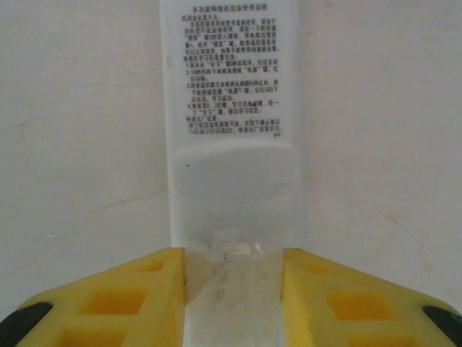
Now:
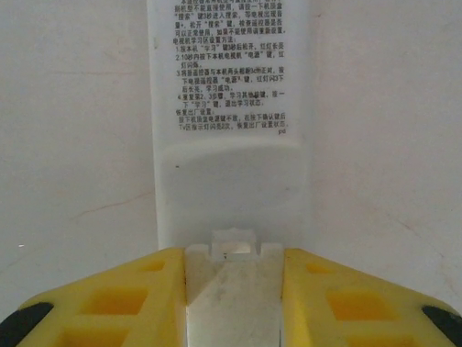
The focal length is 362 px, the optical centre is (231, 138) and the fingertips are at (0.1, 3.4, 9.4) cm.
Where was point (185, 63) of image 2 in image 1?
[194, 77]
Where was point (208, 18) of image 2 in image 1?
[213, 39]
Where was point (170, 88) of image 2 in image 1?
[181, 98]
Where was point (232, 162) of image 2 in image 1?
[234, 162]
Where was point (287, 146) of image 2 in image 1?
[281, 147]
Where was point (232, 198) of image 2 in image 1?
[235, 192]
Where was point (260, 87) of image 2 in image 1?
[258, 97]
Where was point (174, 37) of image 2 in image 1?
[184, 55]
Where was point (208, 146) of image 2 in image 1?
[214, 148]
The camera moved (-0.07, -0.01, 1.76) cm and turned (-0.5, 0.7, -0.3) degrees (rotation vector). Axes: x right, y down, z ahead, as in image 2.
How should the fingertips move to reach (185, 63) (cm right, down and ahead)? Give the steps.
Match in image 1: (194, 77)
Lens distortion: small
With the camera's turn undone = (194, 77) rotated by (0.5, -0.7, 0.3) degrees = (190, 73)
Disparity in y = 73 - 63 = 10 px
Pixels from centre = 73 - 138 = -65 px
Depth = (focal length · move down - pixels from centre · move ahead) / disparity = (362 · (-0.01) - (-65) · 1.76) / 10 = (-3.62 - (-114.4)) / 10 = 110.78 / 10 = 11.1 cm
Right of the camera = (x - centre x) · depth / focal length = (185 - 231) · 11.1 / 362 = -1.4 cm
Down from the camera = (y - centre y) · depth / focal length = (63 - 138) · 11.1 / 362 = -2.3 cm
Offset = (right, down, depth) - fingertips = (-1.4, -2.3, 11.1) - (0.1, 3.4, 9.4) = (-1.5, -5.7, 1.7) cm
Between the fingers? no
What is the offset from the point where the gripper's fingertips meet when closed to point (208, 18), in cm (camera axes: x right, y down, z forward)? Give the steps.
Match in image 1: (213, 39)
Lens distortion: small
With the camera's turn undone = (213, 39) rotated by (0.5, -0.7, 0.3) degrees = (209, 35)
Disparity in y = 35 - 18 = 17 px
Pixels from centre = 35 - 138 = -103 px
Depth = (focal length · move down - pixels from centre · move ahead) / disparity = (362 · (-0.01) - (-103) · 1.76) / 17 = (-3.62 - (-181.28)) / 17 = 177.66 / 17 = 10.5 cm
Right of the camera = (x - centre x) · depth / focal length = (208 - 231) · 10.5 / 362 = -0.7 cm
Down from the camera = (y - centre y) · depth / focal length = (18 - 138) · 10.5 / 362 = -3.5 cm
Offset = (right, down, depth) - fingertips = (-0.7, -3.5, 10.5) - (0.1, 3.4, 9.4) = (-0.8, -6.9, 1.1) cm
Between the fingers? no
